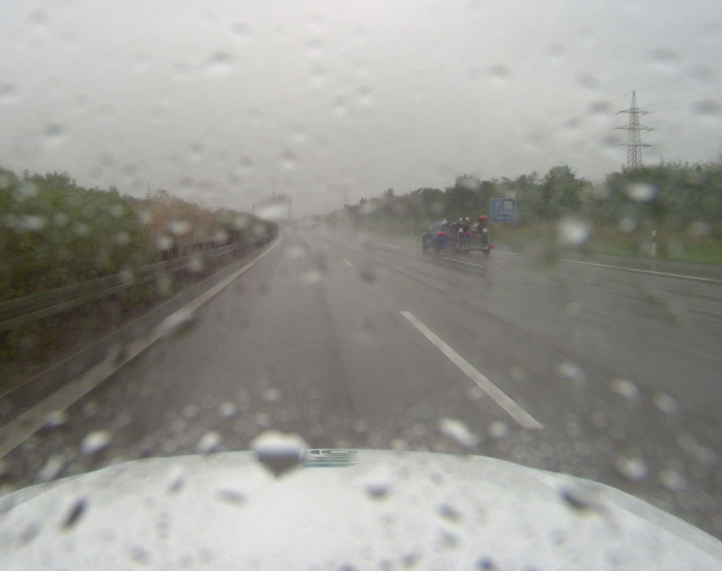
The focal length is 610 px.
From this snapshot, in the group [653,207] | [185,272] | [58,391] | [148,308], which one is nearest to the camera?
[58,391]

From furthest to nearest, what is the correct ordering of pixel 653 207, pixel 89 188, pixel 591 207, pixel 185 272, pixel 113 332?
1. pixel 591 207
2. pixel 653 207
3. pixel 185 272
4. pixel 89 188
5. pixel 113 332

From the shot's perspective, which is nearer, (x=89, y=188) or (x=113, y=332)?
(x=113, y=332)

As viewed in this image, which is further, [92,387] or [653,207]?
[653,207]

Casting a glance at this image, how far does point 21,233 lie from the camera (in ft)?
22.2

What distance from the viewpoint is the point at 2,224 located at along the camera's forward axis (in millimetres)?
6072

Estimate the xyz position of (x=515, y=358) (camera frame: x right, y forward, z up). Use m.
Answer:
(1.67, 7.08, -0.76)

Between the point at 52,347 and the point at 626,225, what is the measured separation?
118ft

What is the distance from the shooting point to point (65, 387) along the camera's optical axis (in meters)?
5.69

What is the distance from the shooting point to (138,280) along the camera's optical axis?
33.9ft

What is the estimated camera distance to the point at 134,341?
795 cm

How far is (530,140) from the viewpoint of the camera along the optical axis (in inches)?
1927

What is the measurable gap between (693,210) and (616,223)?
676 cm

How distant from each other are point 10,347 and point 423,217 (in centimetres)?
4630

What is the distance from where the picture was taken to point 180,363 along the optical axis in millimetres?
6670

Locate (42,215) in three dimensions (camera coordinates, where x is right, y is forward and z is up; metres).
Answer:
(-3.69, 6.58, 0.78)

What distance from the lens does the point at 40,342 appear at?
22.3 feet

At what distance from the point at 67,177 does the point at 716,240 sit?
27.0 metres

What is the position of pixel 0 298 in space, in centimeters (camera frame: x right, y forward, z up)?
(-380, 603, -13)

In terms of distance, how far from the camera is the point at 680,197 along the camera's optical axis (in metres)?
33.0

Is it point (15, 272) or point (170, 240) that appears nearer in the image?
point (15, 272)

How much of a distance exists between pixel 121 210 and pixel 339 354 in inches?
219

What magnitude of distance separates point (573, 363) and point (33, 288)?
20.0 feet
